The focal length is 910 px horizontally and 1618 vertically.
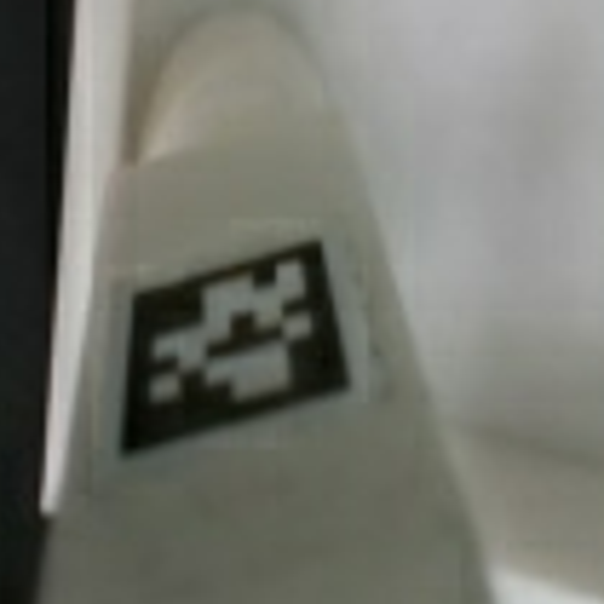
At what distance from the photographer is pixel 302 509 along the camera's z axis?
0.229ft

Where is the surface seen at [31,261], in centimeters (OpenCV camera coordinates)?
(-4.7, -0.4, 15.5)

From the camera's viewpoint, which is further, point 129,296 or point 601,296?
point 601,296

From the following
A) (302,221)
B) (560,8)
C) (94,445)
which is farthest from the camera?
(560,8)

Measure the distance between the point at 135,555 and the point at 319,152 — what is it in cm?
5.1

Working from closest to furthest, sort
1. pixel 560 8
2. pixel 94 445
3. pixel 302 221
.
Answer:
pixel 94 445, pixel 302 221, pixel 560 8

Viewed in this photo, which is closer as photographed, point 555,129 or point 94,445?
point 94,445

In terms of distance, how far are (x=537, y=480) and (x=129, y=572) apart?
10.9cm

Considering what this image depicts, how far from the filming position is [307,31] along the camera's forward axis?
0.146 m

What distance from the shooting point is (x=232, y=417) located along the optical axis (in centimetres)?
7.8

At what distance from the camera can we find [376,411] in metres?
0.077

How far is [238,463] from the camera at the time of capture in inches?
2.91

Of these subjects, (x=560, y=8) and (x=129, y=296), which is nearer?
(x=129, y=296)

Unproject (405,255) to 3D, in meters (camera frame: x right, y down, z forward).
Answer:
(0.018, -0.004, 0.157)

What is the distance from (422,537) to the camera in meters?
0.067

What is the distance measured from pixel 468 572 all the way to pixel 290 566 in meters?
0.013

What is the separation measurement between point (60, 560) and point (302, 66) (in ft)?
0.274

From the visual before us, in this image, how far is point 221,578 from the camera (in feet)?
0.217

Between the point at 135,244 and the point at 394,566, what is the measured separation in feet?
0.141

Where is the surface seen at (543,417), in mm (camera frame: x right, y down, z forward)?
(43, 11, 166)

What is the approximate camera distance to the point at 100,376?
83mm

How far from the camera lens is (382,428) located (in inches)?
2.95

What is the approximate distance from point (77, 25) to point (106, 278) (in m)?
0.030
